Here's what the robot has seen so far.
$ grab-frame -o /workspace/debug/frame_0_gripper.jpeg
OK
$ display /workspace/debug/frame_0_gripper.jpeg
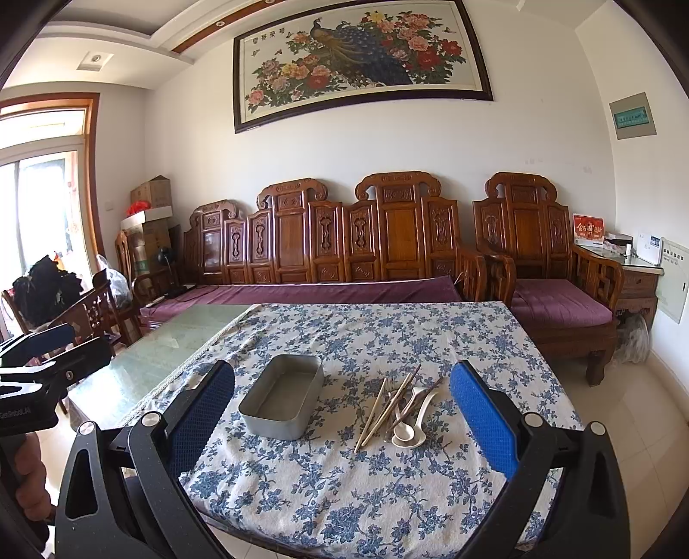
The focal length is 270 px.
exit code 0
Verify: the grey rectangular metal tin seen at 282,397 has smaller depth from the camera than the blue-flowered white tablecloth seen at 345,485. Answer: no
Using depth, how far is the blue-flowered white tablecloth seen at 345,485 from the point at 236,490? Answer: ~0.17 m
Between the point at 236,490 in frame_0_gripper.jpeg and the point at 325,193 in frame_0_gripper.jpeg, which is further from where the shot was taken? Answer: The point at 325,193 in frame_0_gripper.jpeg is further away.
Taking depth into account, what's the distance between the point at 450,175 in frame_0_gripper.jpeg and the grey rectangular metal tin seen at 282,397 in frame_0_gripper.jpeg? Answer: My estimate is 1.51 m.
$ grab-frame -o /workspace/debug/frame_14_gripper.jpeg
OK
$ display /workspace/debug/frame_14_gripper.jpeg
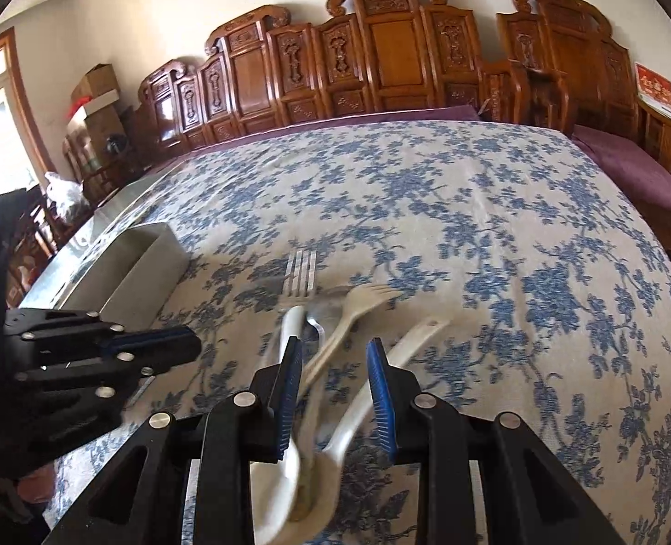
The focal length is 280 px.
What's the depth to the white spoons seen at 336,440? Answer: The white spoons seen at 336,440 sits about 0.12 m away.
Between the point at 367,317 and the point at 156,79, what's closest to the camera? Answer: the point at 367,317
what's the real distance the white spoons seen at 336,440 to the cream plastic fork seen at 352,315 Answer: Roughly 0.08 m in a straight line.
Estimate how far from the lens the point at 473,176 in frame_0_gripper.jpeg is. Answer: Approximately 1.38 m.
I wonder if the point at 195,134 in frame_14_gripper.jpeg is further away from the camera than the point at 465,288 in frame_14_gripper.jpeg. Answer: yes
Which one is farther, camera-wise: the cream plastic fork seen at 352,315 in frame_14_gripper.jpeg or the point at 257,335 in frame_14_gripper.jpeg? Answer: I'd go with the point at 257,335 in frame_14_gripper.jpeg.
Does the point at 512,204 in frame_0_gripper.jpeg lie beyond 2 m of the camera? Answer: no
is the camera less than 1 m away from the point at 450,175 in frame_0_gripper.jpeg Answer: no
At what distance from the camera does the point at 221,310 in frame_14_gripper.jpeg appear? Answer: About 0.23 m from the camera.
